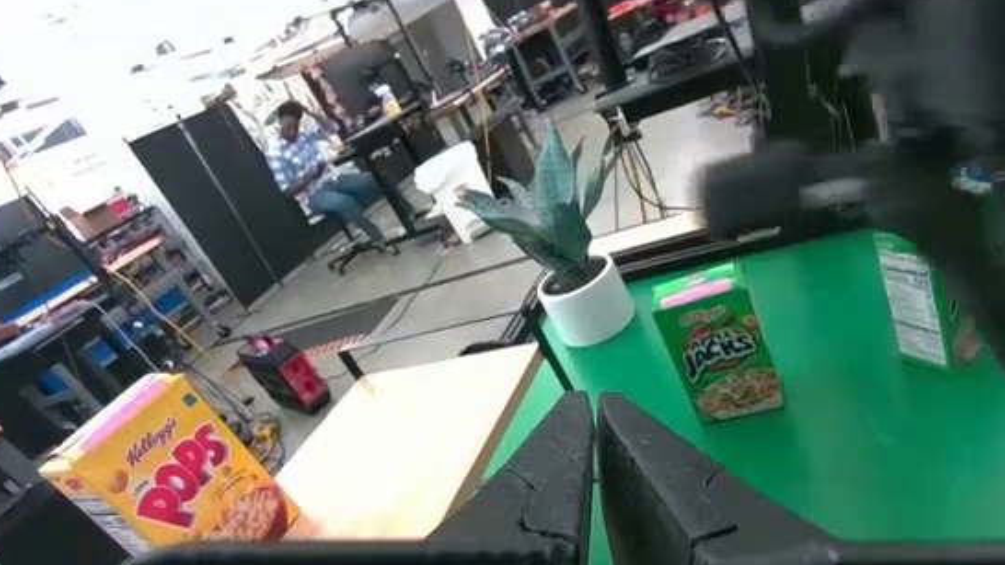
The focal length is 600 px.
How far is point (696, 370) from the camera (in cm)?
48.4
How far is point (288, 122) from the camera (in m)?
4.77
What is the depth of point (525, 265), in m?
3.57
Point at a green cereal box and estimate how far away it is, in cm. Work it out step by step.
Pixel: (704, 310)
Edges: (673, 361), (760, 331)
Apparent size = sqrt((760 - 673)^2 + (361 - 331)^2) = 92 px
Actual size: about 7.1 cm
Distance from the camera = focal length * actual size / apparent size = 600 * 7.1 / 92 = 46.3 cm
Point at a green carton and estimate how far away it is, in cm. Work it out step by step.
Pixel: (935, 335)
Edges: (880, 263), (958, 363)
Apparent size = sqrt((958 - 880)^2 + (363 - 263)^2) = 127 px
Actual size: about 9.4 cm
Distance from the camera = focal length * actual size / apparent size = 600 * 9.4 / 127 = 44.4 cm
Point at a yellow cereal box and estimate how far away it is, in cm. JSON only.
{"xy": [155, 470], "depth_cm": 33.0}
